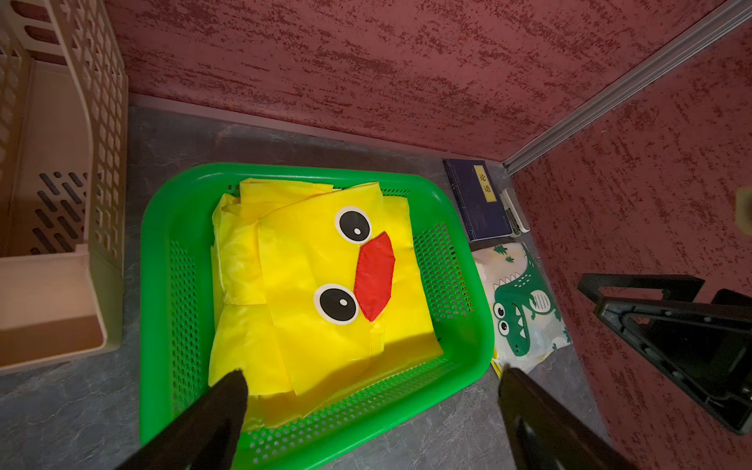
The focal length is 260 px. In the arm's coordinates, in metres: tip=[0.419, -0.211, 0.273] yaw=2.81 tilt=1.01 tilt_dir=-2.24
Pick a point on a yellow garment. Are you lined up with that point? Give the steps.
Yellow garment: pixel (306, 361)
Spot straight below the gripper: (272, 376)
Offset right in the picture ~ 0.033 m
Offset up in the picture ~ 0.014 m
Picture right, in the arm's axes = (cos(yaw), sin(yaw)) = (cos(2.81), sin(2.81)) = (-0.946, 0.326)
Picture up, in the arm's axes = (-sin(yaw), cos(yaw)) = (-0.326, -0.946)
Move = offset right * picture right + offset up * picture up = 0.033 * (-0.946, 0.326) + 0.014 * (-0.326, -0.946) = (-0.036, -0.002) m
Goal = tip + move = (0.419, -0.211) + (-0.036, -0.002) = (0.383, -0.213) m
Length of the move = sqrt((-0.036)**2 + (-0.002)**2) = 0.036 m
Lined up (within 0.02 m)? 0.036 >= 0.02, so no
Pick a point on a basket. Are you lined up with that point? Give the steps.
Basket: pixel (304, 444)
Spot straight below the gripper: (272, 376)
Offset right in the picture ~ 0.026 m
Offset up in the picture ~ -0.049 m
Picture right, in the arm's axes = (cos(yaw), sin(yaw)) = (cos(2.81), sin(2.81)) = (-0.946, 0.326)
Picture up, in the arm's axes = (-sin(yaw), cos(yaw)) = (-0.326, -0.946)
Move = offset right * picture right + offset up * picture up = 0.026 * (-0.946, 0.326) + (-0.049) * (-0.326, -0.946) = (-0.009, 0.055) m
Goal = tip + move = (0.419, -0.211) + (-0.009, 0.055) = (0.410, -0.156) m
Length of the move = sqrt((-0.009)**2 + 0.055**2) = 0.056 m
Lined up (within 0.02 m)? 0.056 >= 0.02, so no
